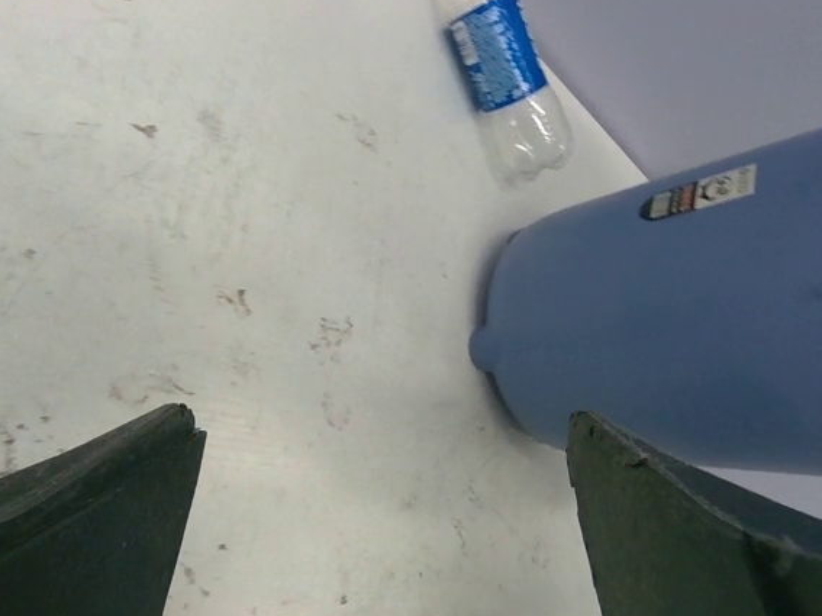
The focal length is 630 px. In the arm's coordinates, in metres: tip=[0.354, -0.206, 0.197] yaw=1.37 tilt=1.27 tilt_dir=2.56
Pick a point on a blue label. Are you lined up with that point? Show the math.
Blue label: pixel (492, 39)
Where the gripper would land if lowered straight down: (62, 441)
Error right in the picture ≈ 0.250 m
Error up in the picture ≈ 0.311 m
Picture right, in the arm's axes = (cos(yaw), sin(yaw)) = (cos(1.37), sin(1.37)) = (0.199, 0.980)
Picture up, in the arm's axes = (-sin(yaw), cos(yaw)) = (-0.980, 0.199)
Move = error right × picture right + error up × picture up = 0.250 × (0.199, 0.980) + 0.311 × (-0.980, 0.199) = (-0.255, 0.307) m
Target = tip + move = (0.354, -0.206) + (-0.255, 0.307) = (0.099, 0.101) m
Distance to move = √((-0.255)² + 0.307²) = 0.399 m
Lined up (within 0.02 m)? 0.399 ≥ 0.02, so no
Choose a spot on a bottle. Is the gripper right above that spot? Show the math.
Bottle: pixel (525, 126)
Where the gripper would land if lowered straight down: (62, 441)
Error right in the picture ≈ 0.311 m
Error up in the picture ≈ 0.268 m
Picture right, in the arm's axes = (cos(yaw), sin(yaw)) = (cos(1.37), sin(1.37)) = (0.199, 0.980)
Picture up, in the arm's axes = (-sin(yaw), cos(yaw)) = (-0.980, 0.199)
Move = error right × picture right + error up × picture up = 0.311 × (0.199, 0.980) + 0.268 × (-0.980, 0.199) = (-0.201, 0.358) m
Target = tip + move = (0.354, -0.206) + (-0.201, 0.358) = (0.153, 0.152) m
Distance to move = √((-0.201)² + 0.358²) = 0.411 m
Lined up (within 0.02 m)? 0.411 ≥ 0.02, so no
